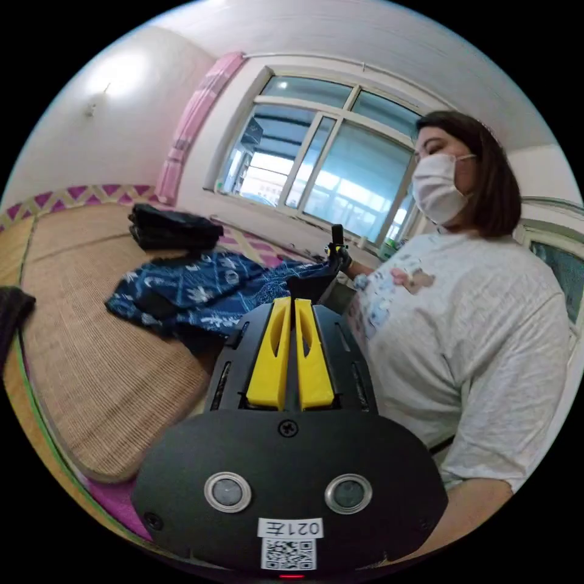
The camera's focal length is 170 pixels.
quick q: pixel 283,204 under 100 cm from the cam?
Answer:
No
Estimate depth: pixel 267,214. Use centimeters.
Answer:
141 cm
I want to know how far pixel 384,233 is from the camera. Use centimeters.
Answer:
137 cm
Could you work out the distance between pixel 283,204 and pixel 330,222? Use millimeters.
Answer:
453 mm
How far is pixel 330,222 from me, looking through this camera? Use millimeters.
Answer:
1444 mm
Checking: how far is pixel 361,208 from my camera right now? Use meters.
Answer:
1.36 m
